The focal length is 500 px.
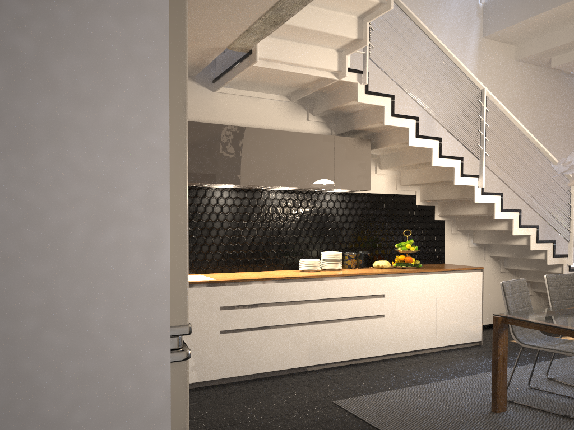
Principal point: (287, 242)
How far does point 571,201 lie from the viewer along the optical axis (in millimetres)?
5733

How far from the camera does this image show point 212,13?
10.6ft

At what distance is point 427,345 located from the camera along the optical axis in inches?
206

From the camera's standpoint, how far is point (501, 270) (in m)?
6.56

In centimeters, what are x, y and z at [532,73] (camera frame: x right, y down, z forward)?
(334, -230, 675)

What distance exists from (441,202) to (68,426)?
592 cm

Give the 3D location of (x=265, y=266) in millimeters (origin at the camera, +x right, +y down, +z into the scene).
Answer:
(-217, 246, 4985)

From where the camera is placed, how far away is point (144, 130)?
0.47 metres

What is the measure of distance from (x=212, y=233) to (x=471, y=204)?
2.92 meters

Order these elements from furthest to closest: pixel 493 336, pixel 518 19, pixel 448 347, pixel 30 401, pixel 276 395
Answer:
1. pixel 518 19
2. pixel 448 347
3. pixel 276 395
4. pixel 493 336
5. pixel 30 401

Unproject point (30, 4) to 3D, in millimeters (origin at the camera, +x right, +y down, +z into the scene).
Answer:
(-220, -204, 425)

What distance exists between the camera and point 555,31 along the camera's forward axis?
6078mm

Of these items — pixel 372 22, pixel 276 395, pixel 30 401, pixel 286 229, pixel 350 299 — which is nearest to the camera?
pixel 30 401

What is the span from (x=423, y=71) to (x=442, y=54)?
309 millimetres

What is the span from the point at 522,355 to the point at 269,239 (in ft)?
9.51

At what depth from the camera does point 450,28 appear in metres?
6.04

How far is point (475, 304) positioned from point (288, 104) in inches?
118

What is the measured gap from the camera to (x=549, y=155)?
18.1 feet

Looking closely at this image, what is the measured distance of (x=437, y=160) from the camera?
483 centimetres

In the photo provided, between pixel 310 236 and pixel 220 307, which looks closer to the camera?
pixel 220 307

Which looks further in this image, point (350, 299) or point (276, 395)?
point (350, 299)

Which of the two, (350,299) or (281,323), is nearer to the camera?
(281,323)

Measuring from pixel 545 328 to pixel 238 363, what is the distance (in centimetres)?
238
